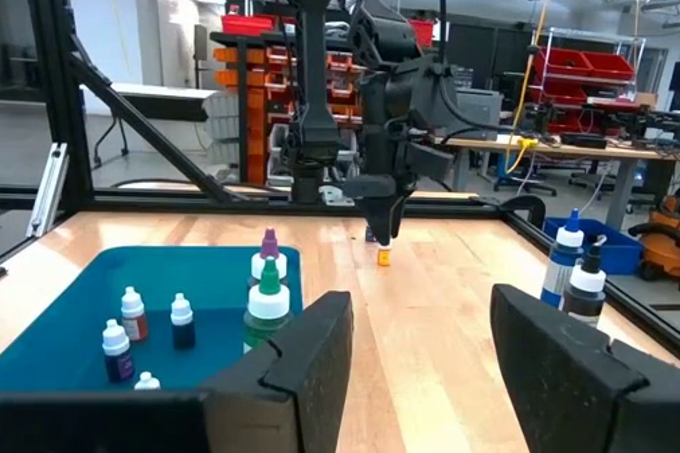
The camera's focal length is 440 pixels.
<question>To avoid crossing, the arm entering from the image's right edge should take which object, the bottle seen at 114,339 or the purple cap seen at 269,239?
A) the bottle
B) the purple cap</question>
<answer>B</answer>
<question>To push the black cap seen at 591,257 off the nearer of the photo's left and right edges, which side of it do I poke, left or right?
A) right
B) left</question>
<answer>B</answer>
<question>If the bottle seen at 114,339 and the purple cap seen at 269,239 were accidentally swapped, on which side of the purple cap seen at 269,239 would the bottle seen at 114,339 then be, left or right?
A) left
B) right</question>
<answer>B</answer>
<question>In the horizontal range covered by the green cap seen at 269,278 and the black cap seen at 591,257, is the green cap seen at 269,278 at the left or right end?
A) left
B) right</question>
<answer>A</answer>
